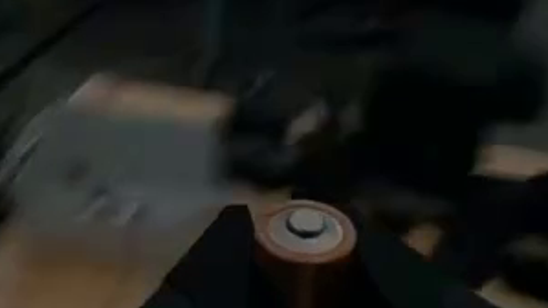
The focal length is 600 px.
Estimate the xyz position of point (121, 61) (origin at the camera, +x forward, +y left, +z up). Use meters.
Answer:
(2.828, 0.742, 0.450)

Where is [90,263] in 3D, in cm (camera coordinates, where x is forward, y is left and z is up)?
(50.2, 15.7, -9.3)

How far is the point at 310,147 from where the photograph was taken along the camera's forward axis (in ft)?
0.928

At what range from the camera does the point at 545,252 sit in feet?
0.973

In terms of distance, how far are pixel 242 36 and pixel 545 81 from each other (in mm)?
2957

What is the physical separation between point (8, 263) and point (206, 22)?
2.653 meters

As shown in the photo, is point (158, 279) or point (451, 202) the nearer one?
point (451, 202)

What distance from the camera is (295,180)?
0.290 meters

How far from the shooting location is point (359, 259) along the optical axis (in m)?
0.083

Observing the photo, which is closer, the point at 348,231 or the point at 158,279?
the point at 348,231

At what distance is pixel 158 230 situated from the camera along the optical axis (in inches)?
18.86

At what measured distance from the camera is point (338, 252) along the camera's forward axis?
0.086 meters

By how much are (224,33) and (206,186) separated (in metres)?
2.605

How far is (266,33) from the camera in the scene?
318.8 centimetres

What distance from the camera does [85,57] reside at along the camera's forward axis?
9.235ft

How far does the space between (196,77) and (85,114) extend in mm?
2236

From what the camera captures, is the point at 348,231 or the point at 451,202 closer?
the point at 348,231
